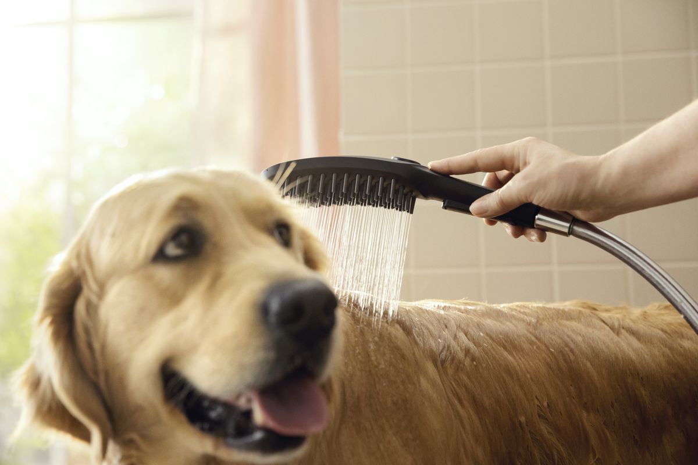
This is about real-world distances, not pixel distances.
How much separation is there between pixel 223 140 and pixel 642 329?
4.82ft

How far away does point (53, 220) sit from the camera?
9.96ft

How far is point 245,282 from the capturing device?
65cm

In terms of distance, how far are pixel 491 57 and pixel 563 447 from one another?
133 cm

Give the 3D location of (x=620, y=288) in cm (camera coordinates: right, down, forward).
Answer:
(80, 16, 184)

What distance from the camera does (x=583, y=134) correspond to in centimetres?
187

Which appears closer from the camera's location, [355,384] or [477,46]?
[355,384]

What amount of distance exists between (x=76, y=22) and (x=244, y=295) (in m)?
2.43

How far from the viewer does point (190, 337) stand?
2.17 ft

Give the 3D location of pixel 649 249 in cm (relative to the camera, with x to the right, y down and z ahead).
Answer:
(88, 5, 183)

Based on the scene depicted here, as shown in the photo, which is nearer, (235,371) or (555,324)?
(235,371)

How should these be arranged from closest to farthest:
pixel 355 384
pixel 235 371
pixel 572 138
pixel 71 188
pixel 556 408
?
1. pixel 235 371
2. pixel 355 384
3. pixel 556 408
4. pixel 572 138
5. pixel 71 188

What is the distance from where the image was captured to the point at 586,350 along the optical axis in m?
0.98

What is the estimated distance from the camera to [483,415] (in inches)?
33.8

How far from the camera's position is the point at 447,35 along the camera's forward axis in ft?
6.35

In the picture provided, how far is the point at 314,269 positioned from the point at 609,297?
125 cm

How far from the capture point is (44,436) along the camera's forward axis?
2.40 feet

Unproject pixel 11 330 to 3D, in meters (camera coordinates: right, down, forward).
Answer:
(-1.54, 0.45, 2.84)

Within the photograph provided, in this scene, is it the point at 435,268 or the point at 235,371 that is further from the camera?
the point at 435,268

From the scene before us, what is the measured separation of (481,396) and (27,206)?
2745mm

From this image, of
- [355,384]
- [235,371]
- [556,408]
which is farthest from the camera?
[556,408]

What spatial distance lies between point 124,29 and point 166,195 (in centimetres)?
231

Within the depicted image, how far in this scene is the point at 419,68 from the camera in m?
1.94
